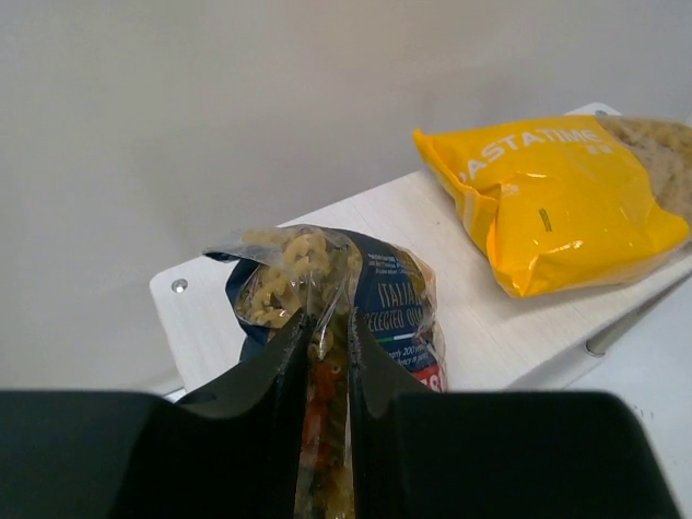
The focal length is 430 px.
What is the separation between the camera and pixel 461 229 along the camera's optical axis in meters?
0.35

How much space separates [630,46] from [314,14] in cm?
43.5

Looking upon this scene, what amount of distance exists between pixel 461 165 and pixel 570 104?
35.7 cm

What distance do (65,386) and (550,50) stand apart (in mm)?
712

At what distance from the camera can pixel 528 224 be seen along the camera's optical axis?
26.7 centimetres

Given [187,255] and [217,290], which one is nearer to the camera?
[217,290]

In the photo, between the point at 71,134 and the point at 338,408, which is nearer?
the point at 338,408

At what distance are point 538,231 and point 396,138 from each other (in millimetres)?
258

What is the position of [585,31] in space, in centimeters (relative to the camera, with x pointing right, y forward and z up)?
(27.5, 49.0, 26.2)

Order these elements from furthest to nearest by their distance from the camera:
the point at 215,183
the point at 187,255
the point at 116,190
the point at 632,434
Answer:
the point at 187,255
the point at 215,183
the point at 116,190
the point at 632,434

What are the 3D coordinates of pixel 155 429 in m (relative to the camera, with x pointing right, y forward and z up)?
(-0.017, 0.038, -0.015)

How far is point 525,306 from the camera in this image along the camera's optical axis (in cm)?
31.1

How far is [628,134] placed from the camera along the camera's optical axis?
0.35 metres

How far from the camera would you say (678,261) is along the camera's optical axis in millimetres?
335

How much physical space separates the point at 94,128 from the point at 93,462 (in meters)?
0.37

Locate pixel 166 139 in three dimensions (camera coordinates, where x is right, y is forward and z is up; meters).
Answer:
(-0.153, 0.364, 0.102)

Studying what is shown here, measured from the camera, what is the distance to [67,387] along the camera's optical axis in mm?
537

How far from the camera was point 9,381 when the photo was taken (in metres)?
0.48

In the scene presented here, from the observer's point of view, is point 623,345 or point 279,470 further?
point 623,345

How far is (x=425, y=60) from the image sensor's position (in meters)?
0.43

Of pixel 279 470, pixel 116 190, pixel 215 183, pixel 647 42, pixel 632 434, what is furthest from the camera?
pixel 647 42

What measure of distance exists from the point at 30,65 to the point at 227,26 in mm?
137

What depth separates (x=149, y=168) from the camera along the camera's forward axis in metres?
0.38
